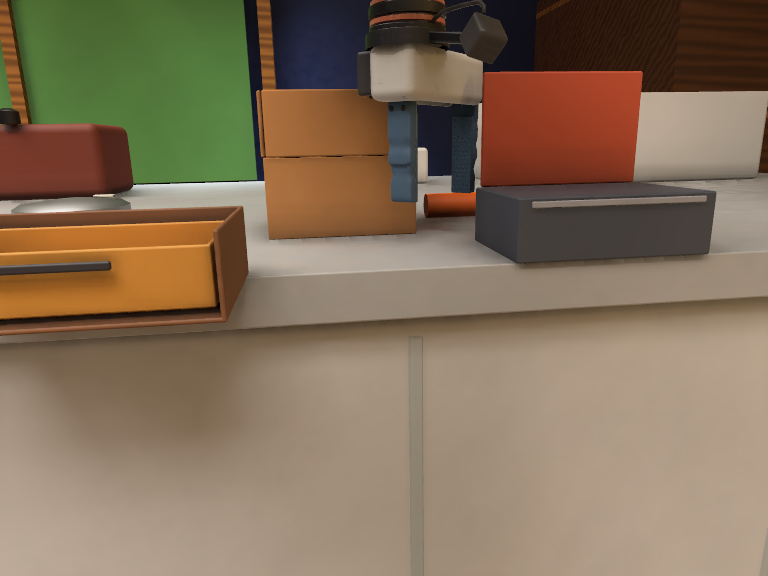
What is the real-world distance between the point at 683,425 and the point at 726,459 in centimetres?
6.3

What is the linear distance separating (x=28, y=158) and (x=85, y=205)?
23.07 inches

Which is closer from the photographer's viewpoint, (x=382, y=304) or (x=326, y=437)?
(x=382, y=304)

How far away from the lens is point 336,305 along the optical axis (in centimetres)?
41.8

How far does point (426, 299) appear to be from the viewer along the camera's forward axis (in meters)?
0.426

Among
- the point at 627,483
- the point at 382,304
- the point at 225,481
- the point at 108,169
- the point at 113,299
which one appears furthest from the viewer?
the point at 108,169

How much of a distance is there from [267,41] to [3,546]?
2540 mm

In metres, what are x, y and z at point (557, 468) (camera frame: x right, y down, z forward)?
(0.156, 0.163, 0.504)

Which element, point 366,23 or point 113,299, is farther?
point 366,23

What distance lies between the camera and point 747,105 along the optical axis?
45.77 inches

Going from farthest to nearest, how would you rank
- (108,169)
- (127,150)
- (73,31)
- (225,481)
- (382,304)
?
1. (73,31)
2. (127,150)
3. (108,169)
4. (225,481)
5. (382,304)

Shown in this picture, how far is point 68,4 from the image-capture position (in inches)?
97.12

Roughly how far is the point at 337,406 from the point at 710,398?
33.8 centimetres

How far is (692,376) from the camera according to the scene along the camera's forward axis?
1.637 ft

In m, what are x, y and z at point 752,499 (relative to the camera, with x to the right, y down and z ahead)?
(0.358, 0.205, 0.543)

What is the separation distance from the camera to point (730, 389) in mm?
508

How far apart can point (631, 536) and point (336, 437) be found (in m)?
0.306

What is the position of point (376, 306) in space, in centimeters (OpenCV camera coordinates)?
(-0.6, 1.4, 42.2)

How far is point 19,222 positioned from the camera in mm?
380

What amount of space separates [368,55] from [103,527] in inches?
17.68

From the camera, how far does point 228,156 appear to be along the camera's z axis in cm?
271.3

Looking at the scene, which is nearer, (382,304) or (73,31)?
(382,304)

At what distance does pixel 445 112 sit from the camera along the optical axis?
2.888 meters
